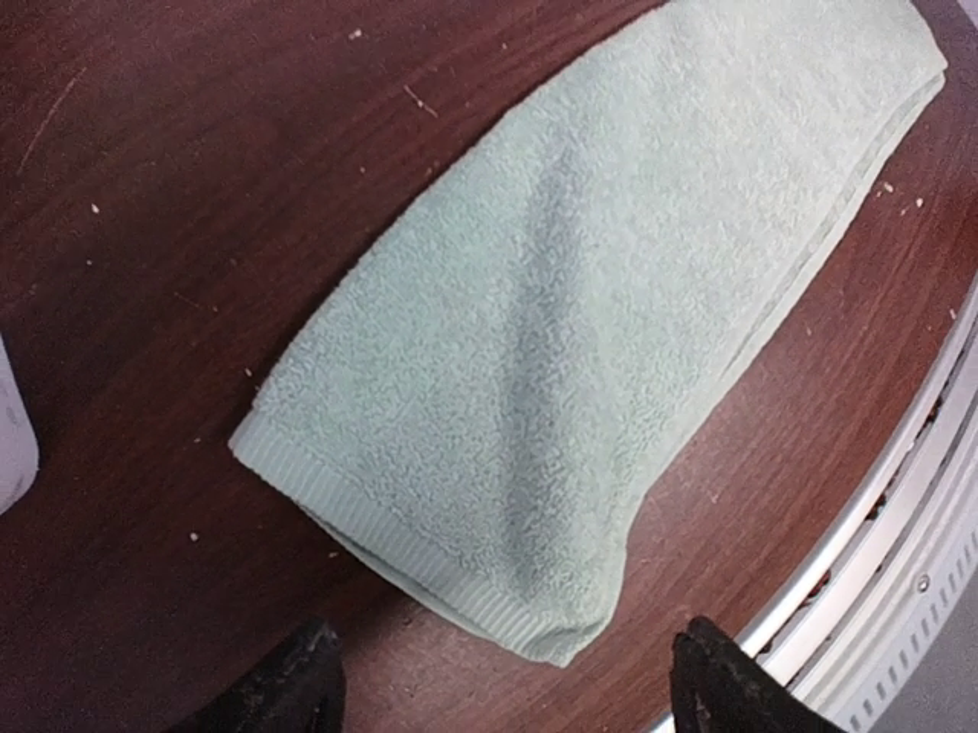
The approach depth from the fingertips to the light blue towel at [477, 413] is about 80mm.
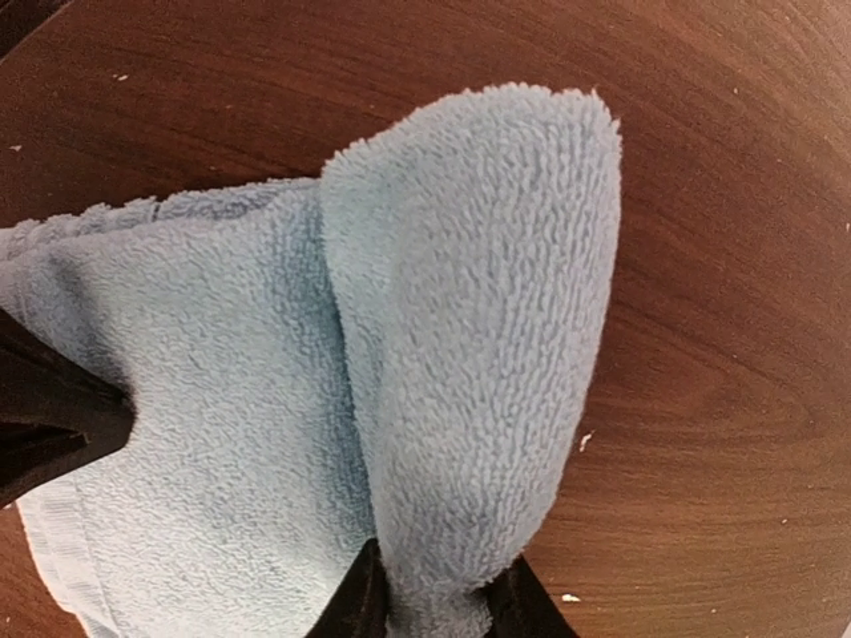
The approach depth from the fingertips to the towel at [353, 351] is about 31mm.
